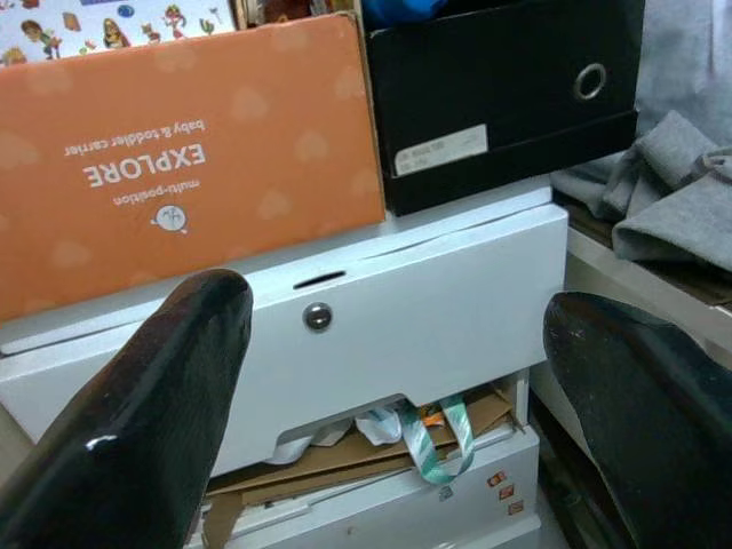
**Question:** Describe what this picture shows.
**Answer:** Two dark gripper fingers reach toward a white set of drawers with an orange baby carrier box and a black box on top, and grey fabric lies off to the right.

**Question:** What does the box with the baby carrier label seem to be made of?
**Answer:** Cardboard

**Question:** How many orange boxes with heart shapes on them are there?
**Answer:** One

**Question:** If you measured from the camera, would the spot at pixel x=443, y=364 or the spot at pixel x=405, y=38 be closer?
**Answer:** the spot at pixel x=405, y=38

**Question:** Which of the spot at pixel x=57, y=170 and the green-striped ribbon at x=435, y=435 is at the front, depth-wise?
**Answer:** Should be the spot at pixel x=57, y=170.

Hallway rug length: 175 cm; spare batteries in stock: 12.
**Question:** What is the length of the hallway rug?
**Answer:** The hallway rug is 175 cm long.

